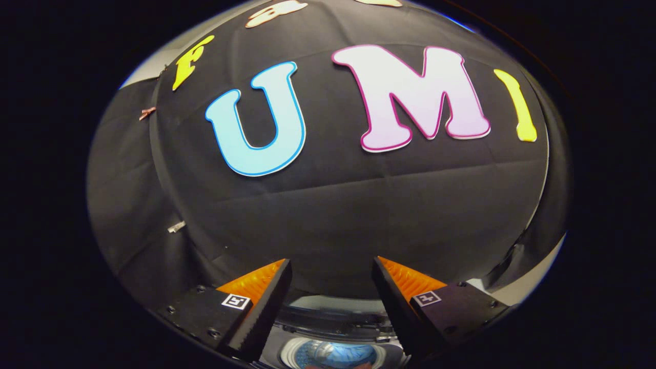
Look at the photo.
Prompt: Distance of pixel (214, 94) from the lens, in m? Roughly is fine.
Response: Roughly 0.35 m.

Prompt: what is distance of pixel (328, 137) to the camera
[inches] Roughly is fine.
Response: Roughly 15 in.

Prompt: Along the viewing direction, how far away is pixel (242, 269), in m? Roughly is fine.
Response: Roughly 0.66 m.

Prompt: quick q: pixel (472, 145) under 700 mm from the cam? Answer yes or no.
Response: Yes.

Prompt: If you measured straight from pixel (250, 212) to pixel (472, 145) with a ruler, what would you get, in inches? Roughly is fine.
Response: Roughly 27 in.

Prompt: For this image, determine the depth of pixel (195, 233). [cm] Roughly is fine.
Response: Roughly 62 cm.

